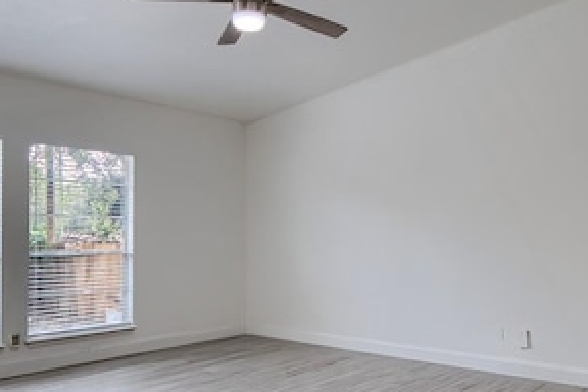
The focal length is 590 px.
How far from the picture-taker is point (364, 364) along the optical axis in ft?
18.9

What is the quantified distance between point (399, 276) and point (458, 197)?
3.36ft

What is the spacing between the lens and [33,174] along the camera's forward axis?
18.2ft

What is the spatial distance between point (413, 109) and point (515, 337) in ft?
7.99

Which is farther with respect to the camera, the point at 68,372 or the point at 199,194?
the point at 199,194

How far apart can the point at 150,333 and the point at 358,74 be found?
3.60 meters

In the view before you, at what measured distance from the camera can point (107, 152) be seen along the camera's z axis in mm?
6157

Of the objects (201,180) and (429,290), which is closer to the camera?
(429,290)

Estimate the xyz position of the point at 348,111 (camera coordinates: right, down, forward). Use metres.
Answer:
(0.60, -0.92, 6.64)

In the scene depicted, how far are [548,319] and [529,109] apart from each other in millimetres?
1871

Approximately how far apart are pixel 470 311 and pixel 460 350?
15.5 inches

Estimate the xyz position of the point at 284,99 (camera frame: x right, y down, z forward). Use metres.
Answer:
(-0.11, -1.09, 6.84)

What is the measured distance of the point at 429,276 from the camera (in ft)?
19.3

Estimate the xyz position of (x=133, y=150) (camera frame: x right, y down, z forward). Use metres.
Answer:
(-1.73, -0.48, 6.36)

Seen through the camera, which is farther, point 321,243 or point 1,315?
point 321,243

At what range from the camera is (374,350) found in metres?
6.24

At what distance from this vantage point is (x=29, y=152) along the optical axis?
551 centimetres

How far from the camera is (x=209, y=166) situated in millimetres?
7173

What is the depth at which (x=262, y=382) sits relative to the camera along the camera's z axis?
505 cm

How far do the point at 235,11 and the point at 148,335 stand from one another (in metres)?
4.40

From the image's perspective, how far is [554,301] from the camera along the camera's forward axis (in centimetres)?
515
